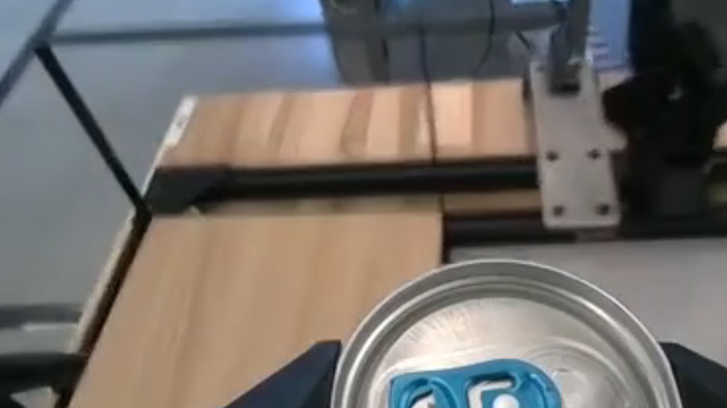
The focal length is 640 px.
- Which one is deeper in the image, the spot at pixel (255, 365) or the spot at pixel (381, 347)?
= spot at pixel (255, 365)
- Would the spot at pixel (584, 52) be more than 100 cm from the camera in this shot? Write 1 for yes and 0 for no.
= 0
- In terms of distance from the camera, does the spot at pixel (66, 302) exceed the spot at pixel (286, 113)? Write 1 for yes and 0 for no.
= 1
